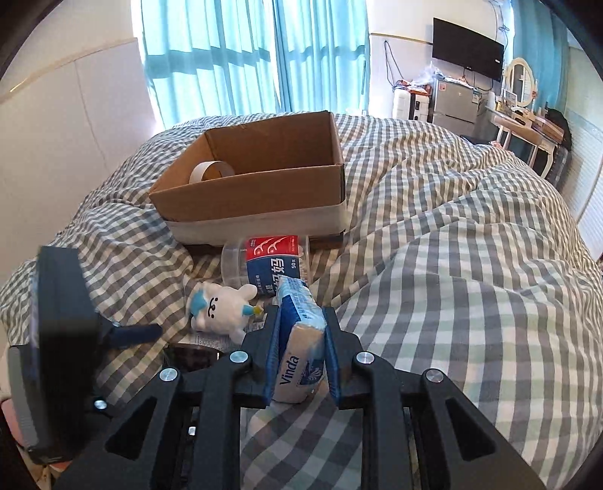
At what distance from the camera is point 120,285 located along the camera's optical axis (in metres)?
0.19

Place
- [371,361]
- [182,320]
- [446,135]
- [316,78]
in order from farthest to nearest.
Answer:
[316,78] → [446,135] → [182,320] → [371,361]

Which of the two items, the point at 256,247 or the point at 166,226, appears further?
the point at 166,226

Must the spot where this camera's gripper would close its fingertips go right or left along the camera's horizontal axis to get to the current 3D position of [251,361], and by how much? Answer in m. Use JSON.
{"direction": "left", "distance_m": 0.019}

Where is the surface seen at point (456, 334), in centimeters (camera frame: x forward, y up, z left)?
(9.8, -4.3, -8.2)

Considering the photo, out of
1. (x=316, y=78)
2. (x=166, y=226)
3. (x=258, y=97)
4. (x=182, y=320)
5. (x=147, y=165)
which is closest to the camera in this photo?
(x=182, y=320)

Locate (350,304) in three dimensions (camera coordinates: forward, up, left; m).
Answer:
(0.180, -0.041, -0.039)

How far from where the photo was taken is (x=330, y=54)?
63.05 inches

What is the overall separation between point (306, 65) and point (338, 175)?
2353 millimetres

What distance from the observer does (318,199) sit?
0.22m

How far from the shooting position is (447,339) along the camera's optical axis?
97 millimetres

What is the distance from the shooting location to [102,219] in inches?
9.26

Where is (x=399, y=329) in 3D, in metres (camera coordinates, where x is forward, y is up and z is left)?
(0.123, -0.045, -0.057)

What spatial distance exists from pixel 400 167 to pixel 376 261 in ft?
0.74

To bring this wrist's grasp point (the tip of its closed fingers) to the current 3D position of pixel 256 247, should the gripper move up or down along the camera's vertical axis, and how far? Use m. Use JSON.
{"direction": "up", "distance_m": 0.042}

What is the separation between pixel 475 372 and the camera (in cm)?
7.8

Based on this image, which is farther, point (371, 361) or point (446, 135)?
point (446, 135)

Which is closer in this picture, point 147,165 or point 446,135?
point 147,165

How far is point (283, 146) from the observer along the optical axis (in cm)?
35.3

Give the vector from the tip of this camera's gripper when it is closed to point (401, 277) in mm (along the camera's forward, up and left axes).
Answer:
(32, 19, -73)

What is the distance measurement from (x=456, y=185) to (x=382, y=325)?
0.973ft

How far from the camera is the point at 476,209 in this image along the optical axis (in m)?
0.23

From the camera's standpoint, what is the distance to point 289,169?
194mm

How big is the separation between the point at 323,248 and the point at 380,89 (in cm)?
219.8

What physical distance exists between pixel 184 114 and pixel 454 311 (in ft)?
4.74

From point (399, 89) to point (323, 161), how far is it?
1754 mm

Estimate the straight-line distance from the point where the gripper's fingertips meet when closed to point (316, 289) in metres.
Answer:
0.08
